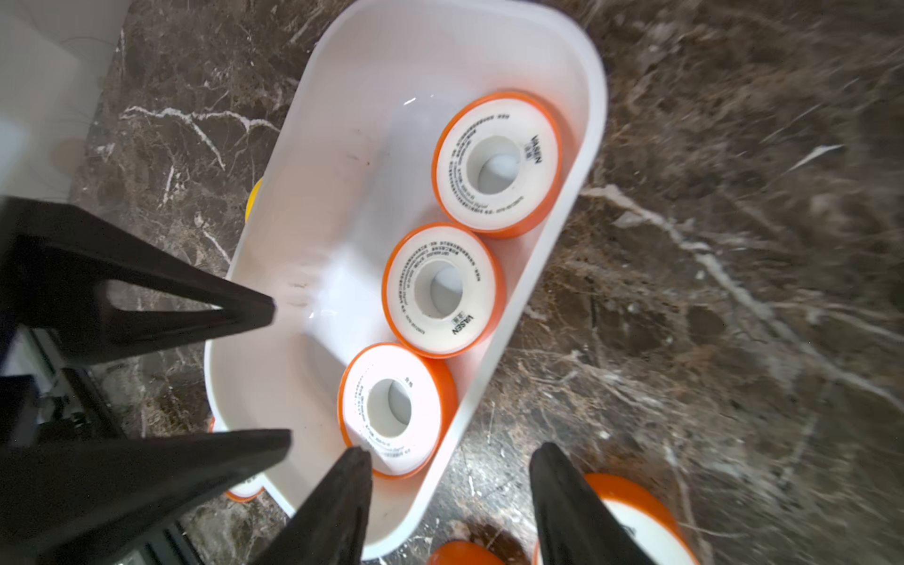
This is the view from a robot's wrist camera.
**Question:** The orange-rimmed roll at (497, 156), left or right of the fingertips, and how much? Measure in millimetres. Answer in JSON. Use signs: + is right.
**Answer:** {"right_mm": 26}

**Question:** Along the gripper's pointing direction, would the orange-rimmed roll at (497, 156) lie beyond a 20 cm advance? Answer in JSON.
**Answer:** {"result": false}

